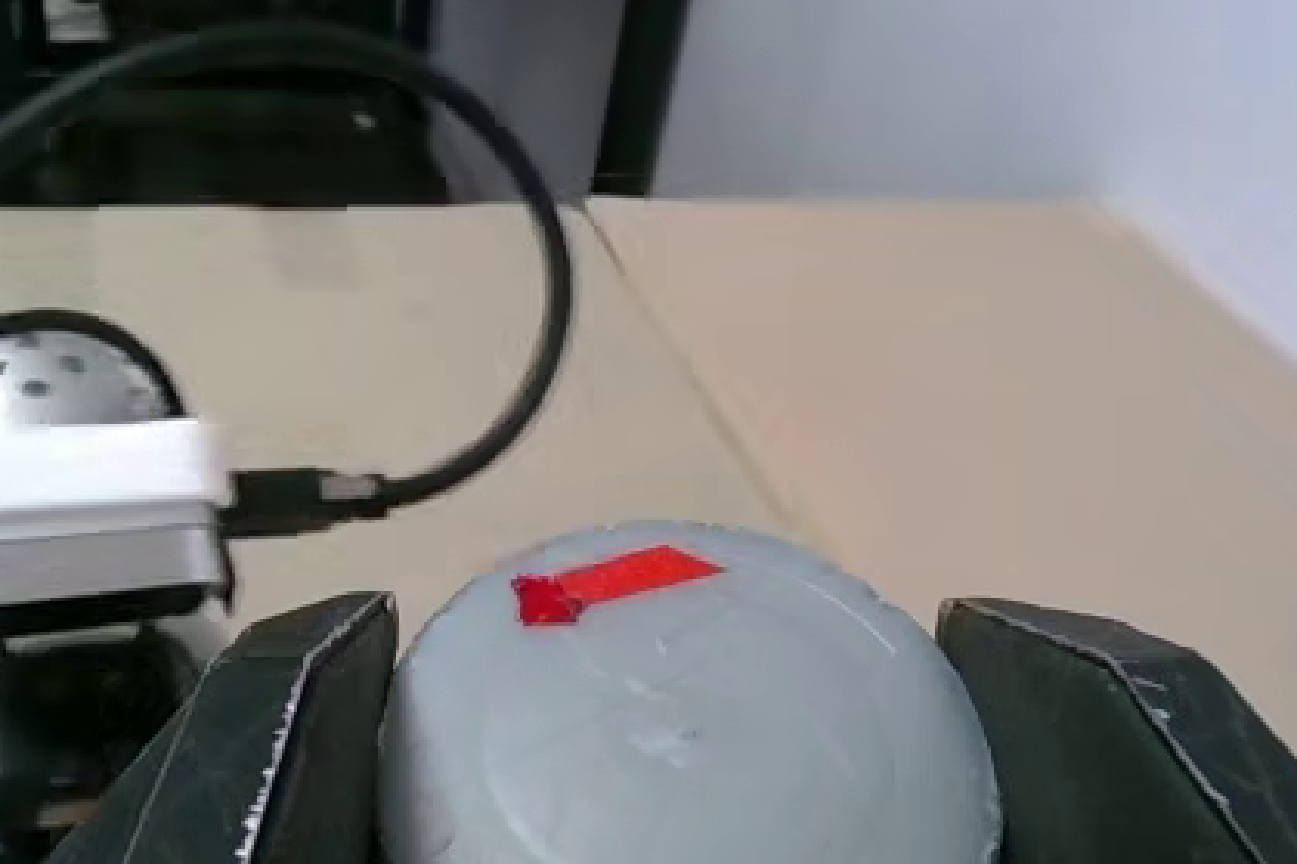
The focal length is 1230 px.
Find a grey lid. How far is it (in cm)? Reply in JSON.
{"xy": [694, 819], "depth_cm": 8.2}
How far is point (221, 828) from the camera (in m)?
0.064
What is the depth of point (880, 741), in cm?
8.8
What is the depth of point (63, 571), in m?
0.200
